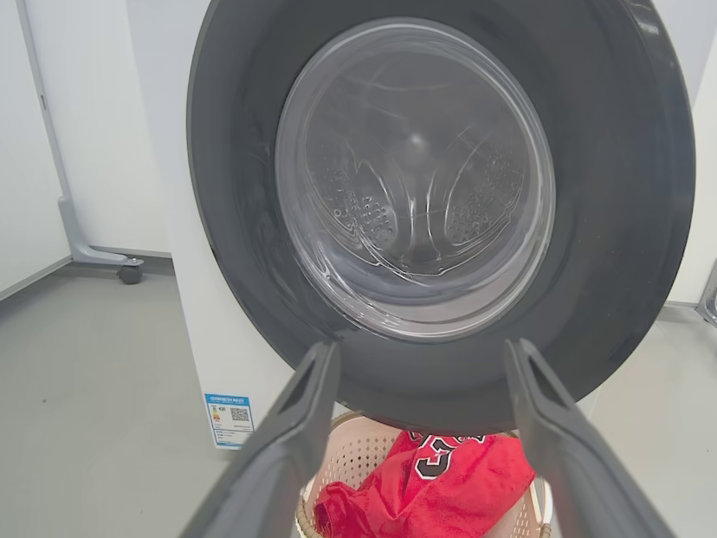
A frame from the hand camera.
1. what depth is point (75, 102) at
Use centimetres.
108.7 centimetres.
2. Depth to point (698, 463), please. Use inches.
24.6 inches.
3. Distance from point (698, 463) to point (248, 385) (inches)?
29.9 inches.
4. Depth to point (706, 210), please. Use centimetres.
98.7 centimetres.
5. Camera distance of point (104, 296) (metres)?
1.085 metres.
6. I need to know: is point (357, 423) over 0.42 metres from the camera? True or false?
True.
